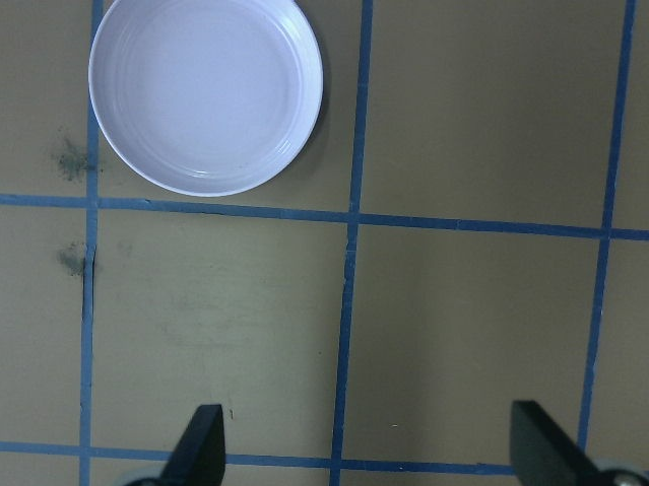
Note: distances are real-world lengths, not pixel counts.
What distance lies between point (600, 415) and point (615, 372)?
4.5 centimetres

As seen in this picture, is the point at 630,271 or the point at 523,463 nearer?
the point at 523,463

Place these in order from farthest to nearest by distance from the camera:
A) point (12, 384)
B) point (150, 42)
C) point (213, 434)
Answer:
point (12, 384) → point (150, 42) → point (213, 434)

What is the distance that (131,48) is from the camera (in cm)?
41.1

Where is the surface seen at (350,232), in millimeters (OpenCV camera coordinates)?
(25, -9, 436)

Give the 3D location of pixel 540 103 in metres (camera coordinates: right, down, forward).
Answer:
(0.199, -0.128, 0.429)

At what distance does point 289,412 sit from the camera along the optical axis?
449mm

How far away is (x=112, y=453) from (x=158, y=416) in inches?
2.28

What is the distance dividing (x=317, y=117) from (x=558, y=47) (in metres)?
0.23

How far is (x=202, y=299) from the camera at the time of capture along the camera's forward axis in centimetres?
43.9

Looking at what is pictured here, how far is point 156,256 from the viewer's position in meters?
0.43

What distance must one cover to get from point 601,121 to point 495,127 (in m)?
0.10

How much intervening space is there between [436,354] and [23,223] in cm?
40.1

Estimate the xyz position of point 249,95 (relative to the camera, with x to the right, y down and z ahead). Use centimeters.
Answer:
(-6.7, -13.2, 42.2)

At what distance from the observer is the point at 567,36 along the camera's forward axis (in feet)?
1.39

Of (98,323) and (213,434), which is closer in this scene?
(213,434)

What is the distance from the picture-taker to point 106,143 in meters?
0.43

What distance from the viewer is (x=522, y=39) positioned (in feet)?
1.39

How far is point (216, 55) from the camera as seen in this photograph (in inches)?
16.47

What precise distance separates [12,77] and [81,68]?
6.3cm

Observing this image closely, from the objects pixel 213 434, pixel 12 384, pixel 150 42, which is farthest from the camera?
pixel 12 384

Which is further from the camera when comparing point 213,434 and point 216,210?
point 216,210

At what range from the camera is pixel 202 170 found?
42.2cm
